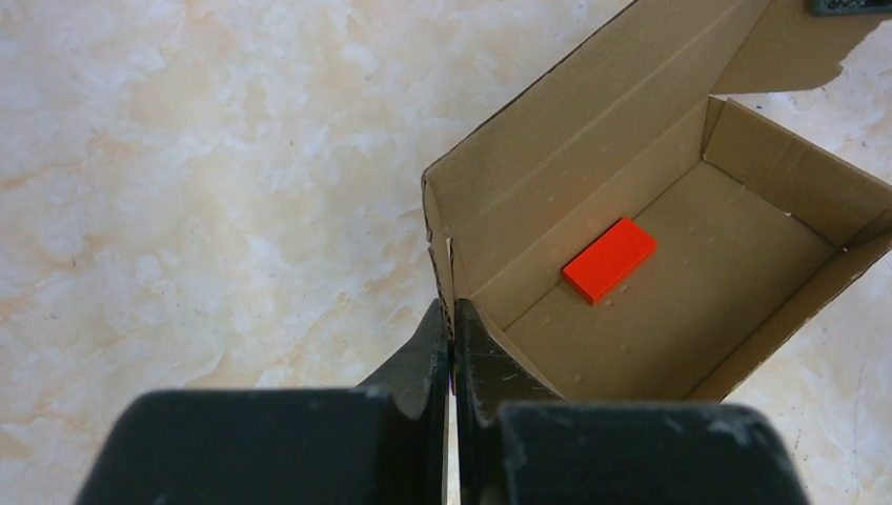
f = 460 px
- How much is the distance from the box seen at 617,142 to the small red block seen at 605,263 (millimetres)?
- Just about 82 millimetres.
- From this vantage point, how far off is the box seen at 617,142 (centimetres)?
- 19.6 centimetres.
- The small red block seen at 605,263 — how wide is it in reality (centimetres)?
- Close to 2.6 centimetres.
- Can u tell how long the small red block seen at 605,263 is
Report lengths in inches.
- I'd guess 2.1 inches.
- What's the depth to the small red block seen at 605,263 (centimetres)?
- 25.6 centimetres.
